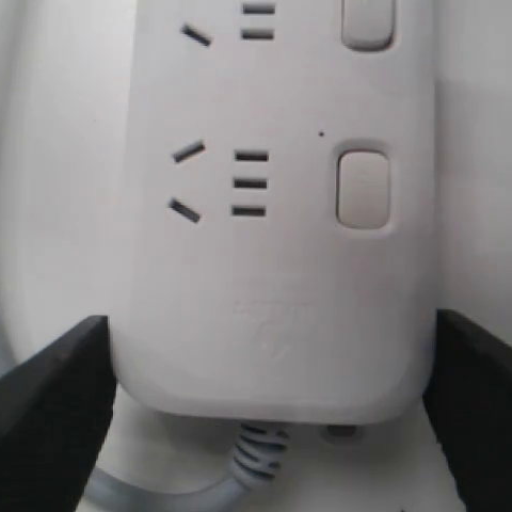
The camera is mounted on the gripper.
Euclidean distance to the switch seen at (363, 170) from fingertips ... 0.050 metres.
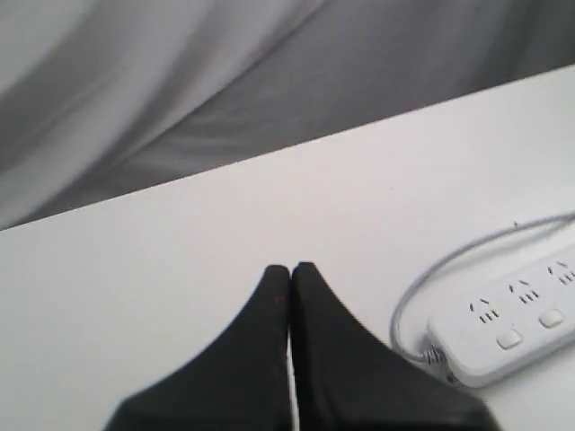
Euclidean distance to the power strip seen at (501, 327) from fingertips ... 0.327 metres.
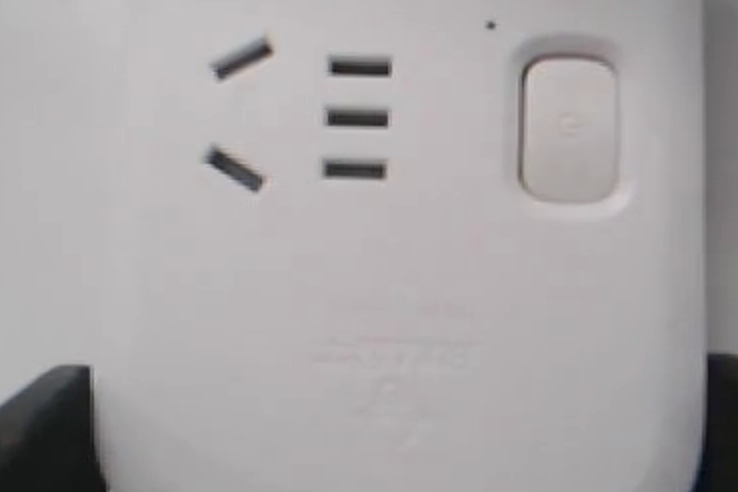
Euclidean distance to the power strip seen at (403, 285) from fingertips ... 0.025 metres.
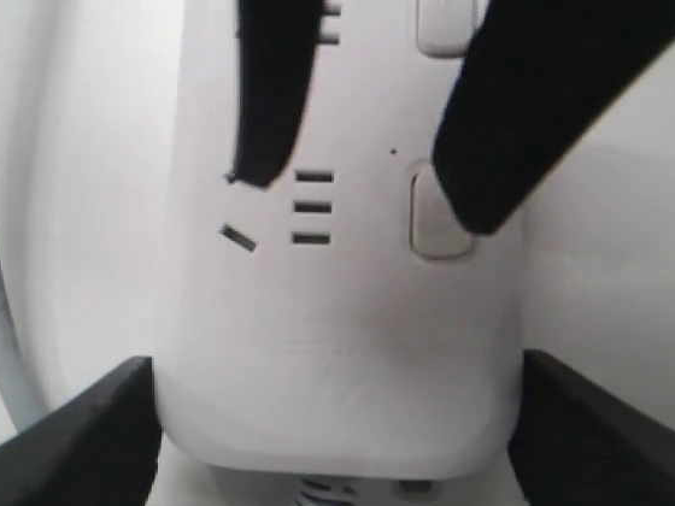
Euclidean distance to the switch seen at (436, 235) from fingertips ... 0.042 metres.
